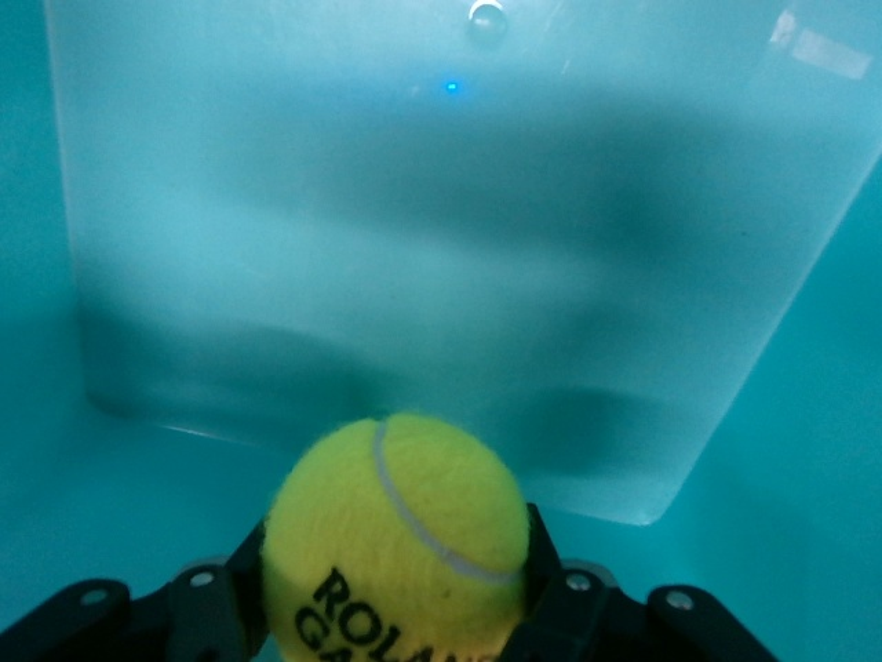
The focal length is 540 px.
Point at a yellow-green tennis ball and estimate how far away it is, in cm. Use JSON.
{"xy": [396, 544], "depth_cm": 10.5}
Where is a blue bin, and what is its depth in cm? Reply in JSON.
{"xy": [170, 382], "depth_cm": 18.9}
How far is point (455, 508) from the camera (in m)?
0.11
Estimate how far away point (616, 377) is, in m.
0.18
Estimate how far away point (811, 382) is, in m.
0.15
